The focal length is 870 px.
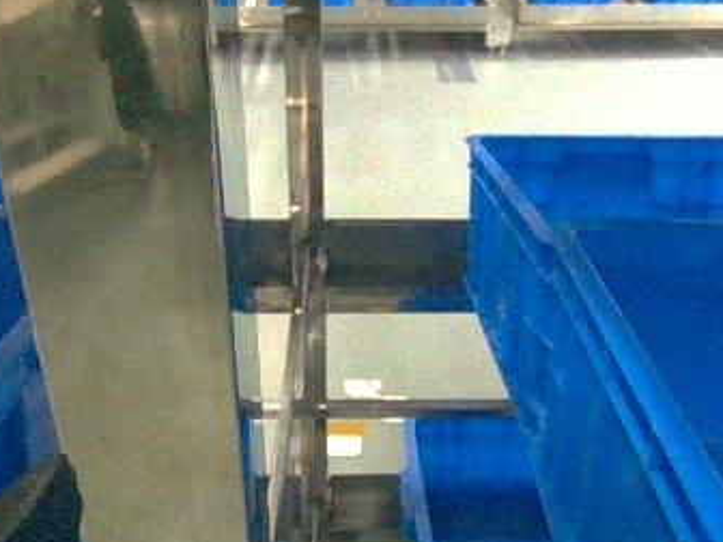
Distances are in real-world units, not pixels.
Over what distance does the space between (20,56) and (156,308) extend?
0.048 m

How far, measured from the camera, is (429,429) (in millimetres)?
1169

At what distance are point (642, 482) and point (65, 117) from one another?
0.294 m

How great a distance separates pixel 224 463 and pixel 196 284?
0.041 metres

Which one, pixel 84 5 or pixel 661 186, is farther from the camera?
pixel 661 186

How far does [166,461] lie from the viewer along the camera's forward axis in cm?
17.2

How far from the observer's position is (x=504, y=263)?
2.330 ft

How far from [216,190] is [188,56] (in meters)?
0.023

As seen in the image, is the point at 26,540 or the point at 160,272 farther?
the point at 160,272

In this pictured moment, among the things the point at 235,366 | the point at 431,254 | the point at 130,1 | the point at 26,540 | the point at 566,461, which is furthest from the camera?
the point at 431,254

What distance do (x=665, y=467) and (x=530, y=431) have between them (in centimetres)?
27.9

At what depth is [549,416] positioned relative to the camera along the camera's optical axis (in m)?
0.546

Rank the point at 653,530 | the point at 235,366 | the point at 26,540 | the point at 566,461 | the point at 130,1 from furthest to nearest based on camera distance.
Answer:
the point at 566,461 > the point at 653,530 > the point at 235,366 > the point at 130,1 > the point at 26,540

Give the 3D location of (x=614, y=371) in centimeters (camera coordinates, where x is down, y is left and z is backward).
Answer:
(4.6, -11.6, -40.0)

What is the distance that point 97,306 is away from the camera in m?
0.154

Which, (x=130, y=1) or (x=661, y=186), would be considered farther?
(x=661, y=186)

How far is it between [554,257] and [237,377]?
39.4 cm

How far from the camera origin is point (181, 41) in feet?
0.433

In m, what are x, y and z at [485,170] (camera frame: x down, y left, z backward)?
(-0.094, -0.116, -0.819)

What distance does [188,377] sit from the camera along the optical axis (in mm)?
162

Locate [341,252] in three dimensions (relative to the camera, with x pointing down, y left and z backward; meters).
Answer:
(-0.020, 0.024, -0.987)

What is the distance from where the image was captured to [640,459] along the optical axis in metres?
0.359

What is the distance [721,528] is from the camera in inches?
11.11
